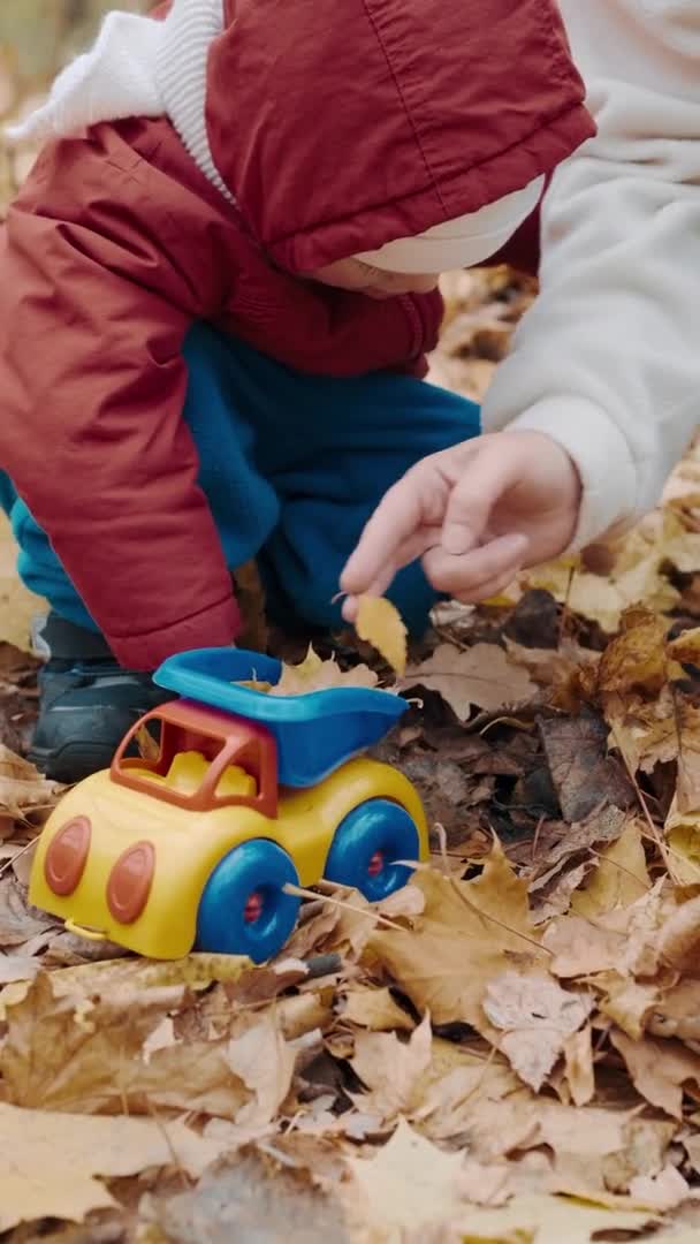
Quick one: depth of the blue dump bed, in meters? A rough figure will do.
The camera is 1.2 m from the blue dump bed.

closer to camera: the dark grey sneaker or the toy truck?
Closer: the toy truck

Camera distance of the beige knit hat, in meters? A rough figure will do.
The camera is 1.3 m from the beige knit hat.

